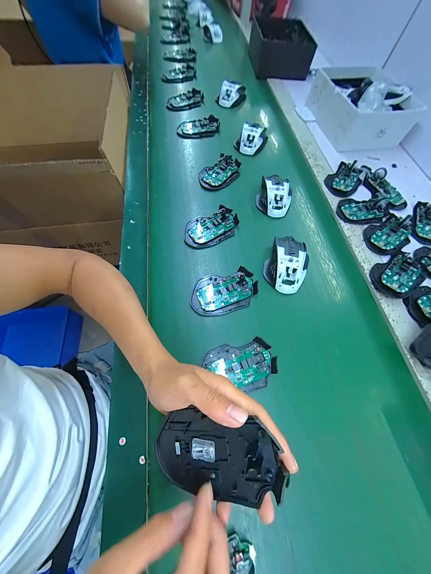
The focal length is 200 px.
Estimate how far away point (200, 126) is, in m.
0.53
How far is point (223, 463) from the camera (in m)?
0.17
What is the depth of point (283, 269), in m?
0.35
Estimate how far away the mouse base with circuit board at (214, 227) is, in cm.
40.6
